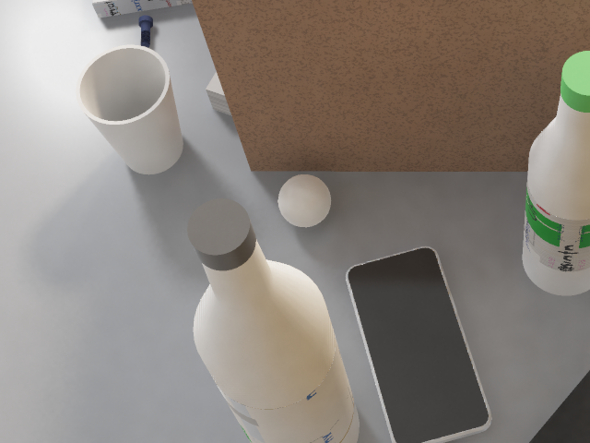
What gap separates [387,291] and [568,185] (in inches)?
7.27

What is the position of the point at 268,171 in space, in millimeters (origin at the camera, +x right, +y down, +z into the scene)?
(-21, -40, 905)

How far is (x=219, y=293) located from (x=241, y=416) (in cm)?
13.6

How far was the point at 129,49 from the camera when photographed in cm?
86.9

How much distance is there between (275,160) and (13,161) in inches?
8.79

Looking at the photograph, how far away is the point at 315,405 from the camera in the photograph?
67.3cm

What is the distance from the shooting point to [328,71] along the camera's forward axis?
2.554ft

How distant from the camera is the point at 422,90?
78.9cm

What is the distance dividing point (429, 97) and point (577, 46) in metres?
0.111

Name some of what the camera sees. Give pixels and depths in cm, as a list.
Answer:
- cup [128,96]: 90.9 cm
- bottle [267,337]: 60.1 cm

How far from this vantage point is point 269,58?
771 millimetres

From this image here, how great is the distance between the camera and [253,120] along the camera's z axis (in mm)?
841

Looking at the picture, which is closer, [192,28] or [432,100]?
[432,100]

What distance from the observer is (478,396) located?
2.580ft

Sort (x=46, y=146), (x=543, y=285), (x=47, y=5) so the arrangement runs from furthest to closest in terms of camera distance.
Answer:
(x=47, y=5) → (x=46, y=146) → (x=543, y=285)

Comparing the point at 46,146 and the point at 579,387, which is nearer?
the point at 579,387

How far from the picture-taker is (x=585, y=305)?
2.673 ft

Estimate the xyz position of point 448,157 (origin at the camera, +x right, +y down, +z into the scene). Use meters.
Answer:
(0.115, -0.048, 0.863)
